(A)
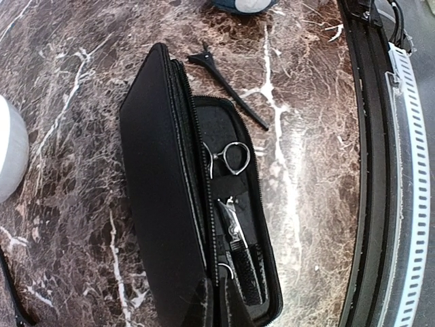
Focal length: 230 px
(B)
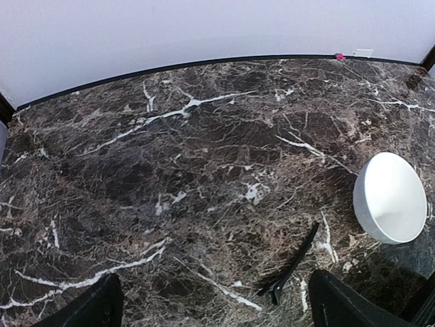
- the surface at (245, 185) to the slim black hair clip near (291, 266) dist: 4.5 in
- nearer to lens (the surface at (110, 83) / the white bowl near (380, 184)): the white bowl near (380, 184)
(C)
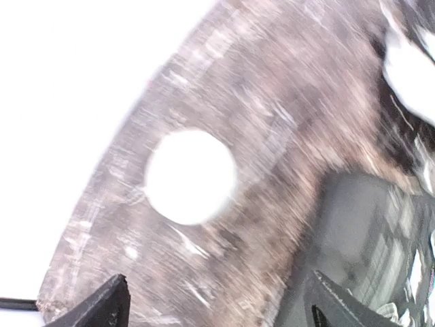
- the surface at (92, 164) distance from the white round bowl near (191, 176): 14.0 in
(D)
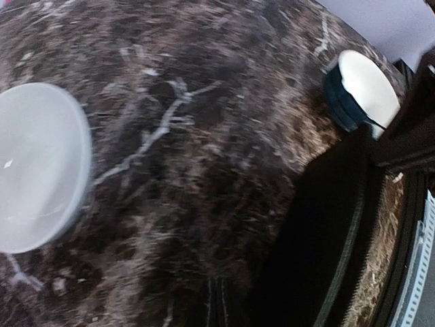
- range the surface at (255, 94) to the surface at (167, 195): 5.7 in
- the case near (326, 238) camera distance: 4.7 in
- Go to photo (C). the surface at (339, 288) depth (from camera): 2.8 in
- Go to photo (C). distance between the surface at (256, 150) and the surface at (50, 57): 17.3 in
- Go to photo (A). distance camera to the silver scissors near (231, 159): 8.1 in
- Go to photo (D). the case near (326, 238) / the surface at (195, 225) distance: 4.3 in
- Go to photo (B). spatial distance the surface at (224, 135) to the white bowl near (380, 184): 9.3 in
